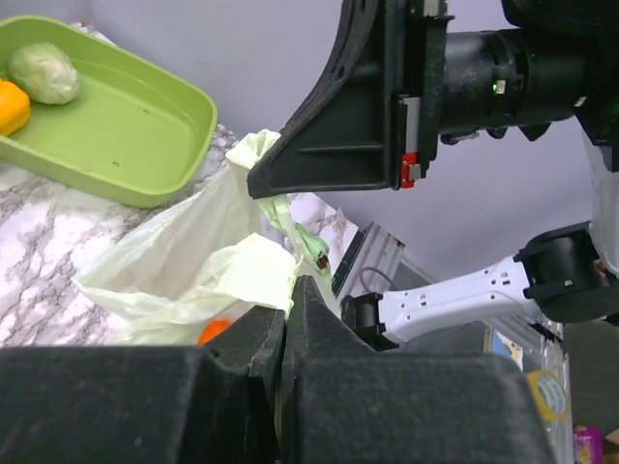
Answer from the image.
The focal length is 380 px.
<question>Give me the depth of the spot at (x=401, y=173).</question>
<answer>roughly 20.9 cm</answer>
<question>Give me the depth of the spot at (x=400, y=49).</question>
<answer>roughly 18.5 cm</answer>
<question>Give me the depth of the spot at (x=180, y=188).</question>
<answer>roughly 58.2 cm</answer>
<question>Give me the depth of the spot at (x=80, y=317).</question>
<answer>roughly 50.0 cm</answer>
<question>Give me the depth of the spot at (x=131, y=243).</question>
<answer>roughly 22.9 cm</answer>
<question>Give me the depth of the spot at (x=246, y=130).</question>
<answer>roughly 82.9 cm</answer>
